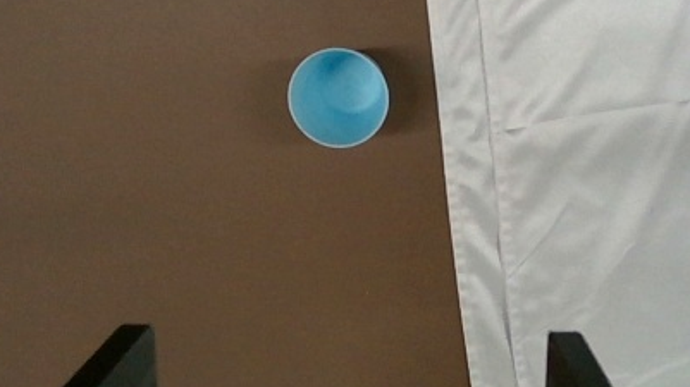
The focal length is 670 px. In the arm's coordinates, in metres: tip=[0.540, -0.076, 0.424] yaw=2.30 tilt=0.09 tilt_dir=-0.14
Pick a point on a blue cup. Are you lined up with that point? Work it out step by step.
Blue cup: at (338, 88)
Where the gripper would land: (416, 108)
Gap right in the picture ≈ -0.068 m
Gap up in the picture ≈ 0.019 m
Picture right, in the arm's axes = (cos(yaw), sin(yaw)) = (cos(2.30), sin(2.30)) = (-0.666, 0.746)
Picture up, in the arm's axes = (-sin(yaw), cos(yaw)) = (-0.746, -0.666)
Move = gap right × picture right + gap up × picture up = -0.068 × (-0.666, 0.746) + 0.019 × (-0.746, -0.666) = (0.031, -0.063) m
New position = tip + move = (0.540, -0.076) + (0.031, -0.063) = (0.571, -0.139) m
Length of the move = √(0.031² + (-0.063)²) = 0.070 m
Lined up (within 0.02 m)? 0.070 ≥ 0.02, so no
